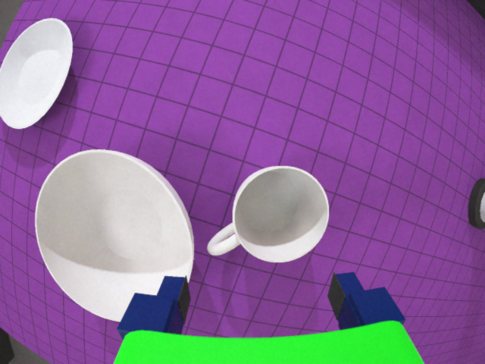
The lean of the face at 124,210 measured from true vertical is 90°.
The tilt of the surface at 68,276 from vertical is 10°.
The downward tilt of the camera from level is 83°.
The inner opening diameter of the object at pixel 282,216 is 7.7 centimetres.
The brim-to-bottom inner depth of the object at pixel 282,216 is 6.2 centimetres.
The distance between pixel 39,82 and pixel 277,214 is 34.4 centimetres.
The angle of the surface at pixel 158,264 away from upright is 54°.
